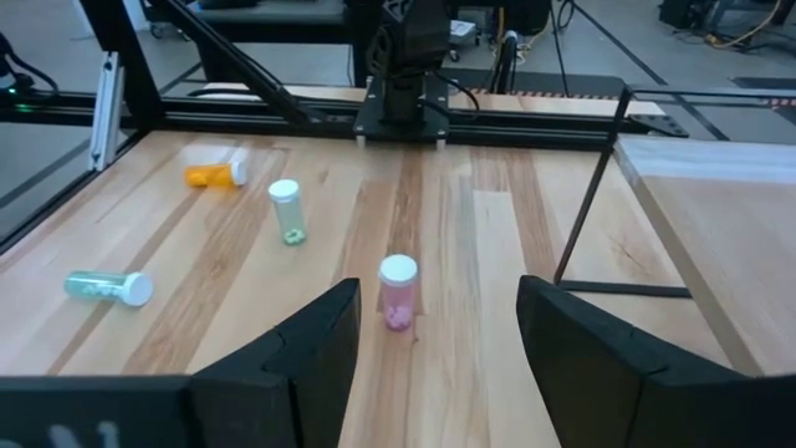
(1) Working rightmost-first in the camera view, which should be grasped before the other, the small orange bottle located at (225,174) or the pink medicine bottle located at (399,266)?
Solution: The pink medicine bottle.
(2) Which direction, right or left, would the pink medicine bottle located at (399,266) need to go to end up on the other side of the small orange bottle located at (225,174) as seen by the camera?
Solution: Left.
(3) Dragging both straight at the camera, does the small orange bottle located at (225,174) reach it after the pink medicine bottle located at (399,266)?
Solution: Yes.
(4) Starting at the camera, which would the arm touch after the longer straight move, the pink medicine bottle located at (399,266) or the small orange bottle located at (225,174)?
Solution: The small orange bottle.
